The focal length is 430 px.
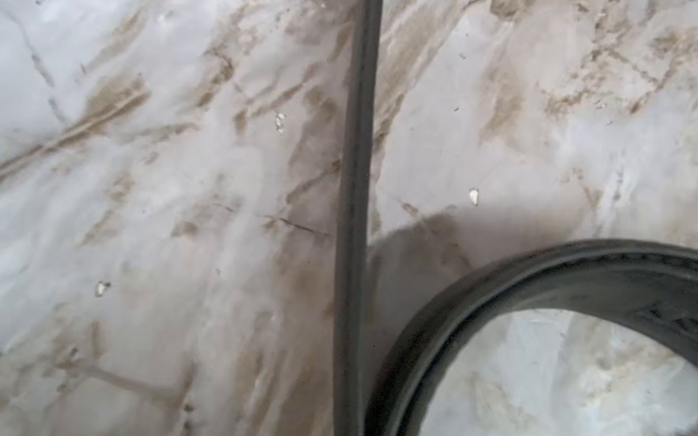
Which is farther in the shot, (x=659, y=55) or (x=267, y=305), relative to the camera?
(x=659, y=55)

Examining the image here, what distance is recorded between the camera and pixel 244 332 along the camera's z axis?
4.29 inches

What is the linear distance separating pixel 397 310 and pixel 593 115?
8.0 centimetres

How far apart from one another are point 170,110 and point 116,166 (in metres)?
0.02

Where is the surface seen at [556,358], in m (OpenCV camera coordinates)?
(0.053, 0.034, 0.108)

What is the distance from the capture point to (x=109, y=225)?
11.7 cm

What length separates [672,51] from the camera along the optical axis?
0.13 metres

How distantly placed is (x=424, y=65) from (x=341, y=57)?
0.083ft

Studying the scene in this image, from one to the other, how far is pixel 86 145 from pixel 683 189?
169mm

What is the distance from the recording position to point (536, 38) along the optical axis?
0.13 metres

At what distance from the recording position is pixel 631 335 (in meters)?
0.11

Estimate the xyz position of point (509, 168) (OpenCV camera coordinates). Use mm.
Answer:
(46, -13, 122)

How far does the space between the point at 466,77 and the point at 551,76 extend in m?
0.03

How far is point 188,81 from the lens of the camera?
5.06 inches

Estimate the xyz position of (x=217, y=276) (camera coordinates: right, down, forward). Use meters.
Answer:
(-0.035, 0.015, 0.113)

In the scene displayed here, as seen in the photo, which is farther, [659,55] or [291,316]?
[659,55]

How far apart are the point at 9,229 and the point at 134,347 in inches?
1.86

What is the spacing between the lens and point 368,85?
0.417 ft

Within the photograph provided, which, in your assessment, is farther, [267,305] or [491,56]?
[491,56]

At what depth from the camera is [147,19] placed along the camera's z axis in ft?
0.44

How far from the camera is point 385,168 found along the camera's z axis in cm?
12.2
